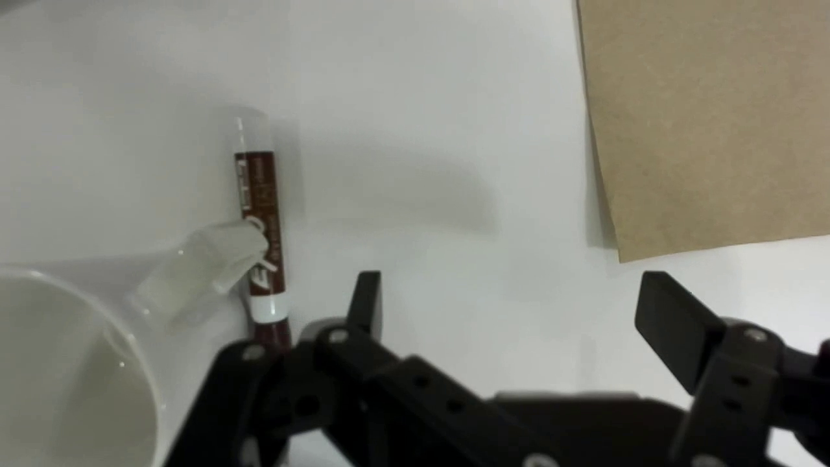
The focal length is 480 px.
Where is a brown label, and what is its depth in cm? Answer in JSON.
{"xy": [255, 163], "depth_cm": 21.1}
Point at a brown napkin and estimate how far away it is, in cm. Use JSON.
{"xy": [707, 69], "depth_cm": 20.1}
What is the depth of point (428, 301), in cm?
22.2
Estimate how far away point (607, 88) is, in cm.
20.4
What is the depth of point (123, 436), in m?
0.20
